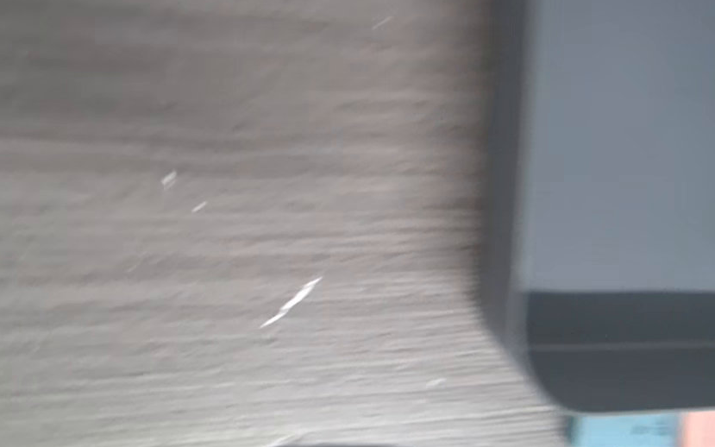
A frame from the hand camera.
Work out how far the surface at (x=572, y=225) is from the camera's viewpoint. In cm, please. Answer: 22.3 centimetres.
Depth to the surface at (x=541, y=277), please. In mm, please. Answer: 220 millimetres.
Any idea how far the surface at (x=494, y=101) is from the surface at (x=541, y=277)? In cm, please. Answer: 6.4 centimetres.
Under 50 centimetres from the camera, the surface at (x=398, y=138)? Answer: Yes.
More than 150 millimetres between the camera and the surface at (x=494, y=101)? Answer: Yes.
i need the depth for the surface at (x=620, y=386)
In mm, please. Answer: 211 millimetres.
